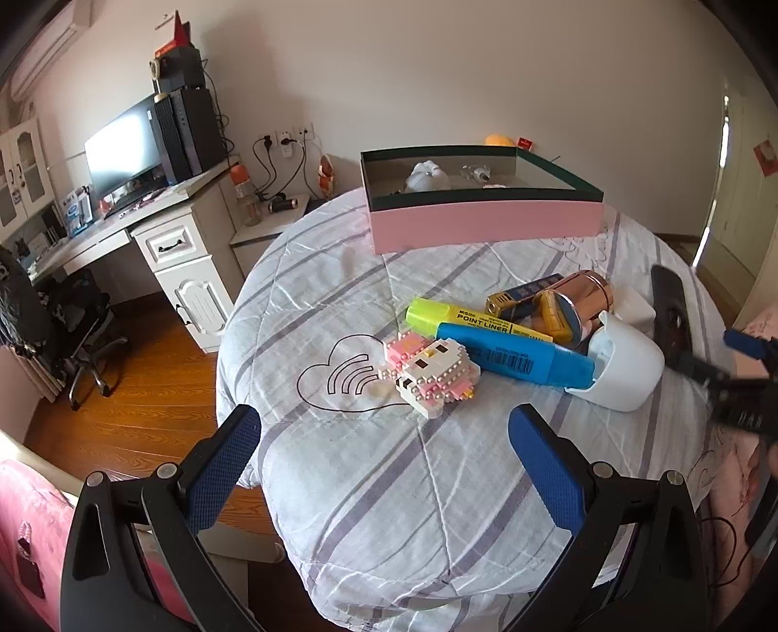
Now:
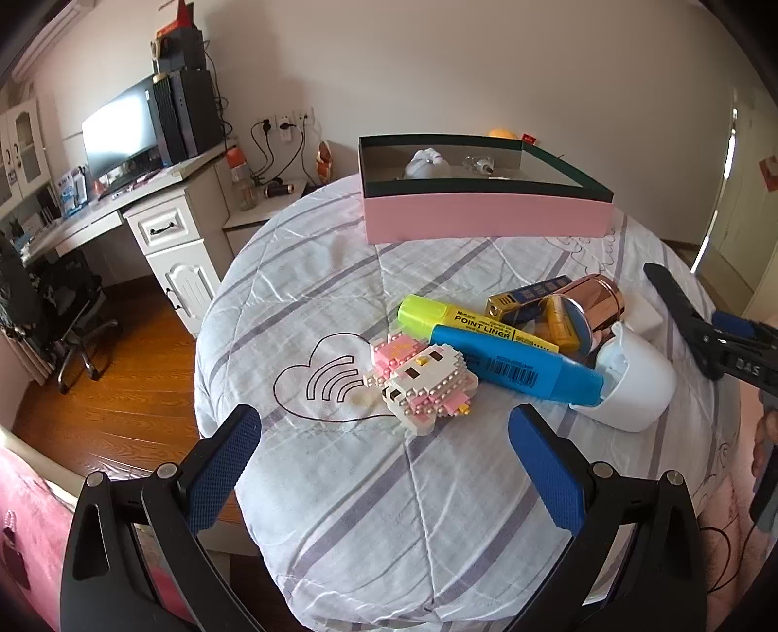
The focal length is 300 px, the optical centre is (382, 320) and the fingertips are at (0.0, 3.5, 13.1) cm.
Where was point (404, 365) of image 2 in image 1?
[414, 358]
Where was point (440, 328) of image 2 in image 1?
[445, 326]
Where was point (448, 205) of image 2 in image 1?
[448, 215]
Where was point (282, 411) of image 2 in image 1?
[306, 405]
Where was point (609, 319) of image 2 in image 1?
[598, 310]
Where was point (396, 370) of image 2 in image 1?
[407, 362]
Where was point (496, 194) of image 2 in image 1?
[493, 202]
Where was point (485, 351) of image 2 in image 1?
[485, 344]
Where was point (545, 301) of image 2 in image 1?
[539, 297]
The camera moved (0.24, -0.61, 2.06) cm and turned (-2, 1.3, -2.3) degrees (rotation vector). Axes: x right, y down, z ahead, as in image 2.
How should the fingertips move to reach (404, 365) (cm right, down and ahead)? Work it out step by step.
Same point in image 1: (414, 358)
Lens distortion: small
Without the rotation = (414, 358) rotated by (2, -1.3, 2.3) degrees = (406, 348)
Parallax in y = 348 - 365 = -17 px
Pixels from centre = 348 - 320 = 28 px
Depth = (focal length × move down - pixels from centre × move ahead) / parallax = (300 × (-0.61) - 28 × 2.06) / (-17) = (-183 - 57.68) / (-17) = -240.68 / (-17) = 14.2 cm
Right of the camera = (x - centre x) × depth / focal length = (404 - 382) × 14.2 / 300 = 1.0 cm
Down from the camera = (y - centre y) × depth / focal length = (365 - 320) × 14.2 / 300 = 2.1 cm
Offset = (right, down, depth) - fingertips = (1.0, 2.1, 14.2) - (0.0, 3.5, 13.1) = (1.0, -1.4, 1.1) cm
Between the fingers? maybe
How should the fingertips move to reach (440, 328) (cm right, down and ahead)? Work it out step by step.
Same point in image 1: (445, 326)
Lens distortion: too large to triangulate
Estimated depth ≈ 16.1 cm
Right of the camera = (x - centre x) × depth / focal length = (440 - 382) × 16.1 / 300 = 3.1 cm
Down from the camera = (y - centre y) × depth / focal length = (328 - 320) × 16.1 / 300 = 0.4 cm
Offset = (right, down, depth) - fingertips = (3.1, 0.4, 16.1) - (0.0, 3.5, 13.1) = (3.1, -3.1, 3.0) cm
Between the fingers? no
